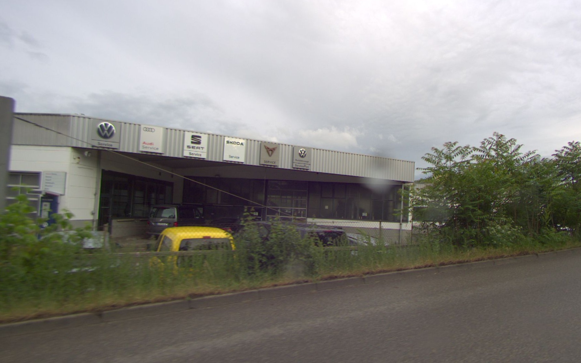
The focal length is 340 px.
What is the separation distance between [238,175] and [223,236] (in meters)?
18.9

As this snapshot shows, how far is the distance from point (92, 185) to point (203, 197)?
28.7 ft

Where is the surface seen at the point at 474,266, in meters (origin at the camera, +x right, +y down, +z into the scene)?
(4.05, 1.80, 7.26)

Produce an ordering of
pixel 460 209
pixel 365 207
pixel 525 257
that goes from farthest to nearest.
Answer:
pixel 365 207
pixel 460 209
pixel 525 257

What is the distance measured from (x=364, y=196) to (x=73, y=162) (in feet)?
56.0

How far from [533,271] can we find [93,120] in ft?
57.0

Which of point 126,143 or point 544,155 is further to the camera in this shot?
point 126,143

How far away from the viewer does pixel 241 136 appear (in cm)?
1865

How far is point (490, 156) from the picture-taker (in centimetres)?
928

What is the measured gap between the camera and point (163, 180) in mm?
25534

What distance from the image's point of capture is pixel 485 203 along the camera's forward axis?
397 inches

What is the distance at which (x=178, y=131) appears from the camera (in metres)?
17.5

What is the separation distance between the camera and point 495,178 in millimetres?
9391

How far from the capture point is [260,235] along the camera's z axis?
6.95 m

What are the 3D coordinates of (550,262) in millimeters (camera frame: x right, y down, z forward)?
(6128, 1834, 7682)

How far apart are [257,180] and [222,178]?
8.61 ft

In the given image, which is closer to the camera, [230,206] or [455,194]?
[455,194]

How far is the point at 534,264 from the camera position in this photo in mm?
7432

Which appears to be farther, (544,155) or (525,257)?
(544,155)

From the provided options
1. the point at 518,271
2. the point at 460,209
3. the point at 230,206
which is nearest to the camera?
the point at 518,271

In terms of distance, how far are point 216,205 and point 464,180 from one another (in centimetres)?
1885

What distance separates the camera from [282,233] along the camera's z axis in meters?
6.75

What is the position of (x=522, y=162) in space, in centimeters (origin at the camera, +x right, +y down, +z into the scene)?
(698, -54, 992)
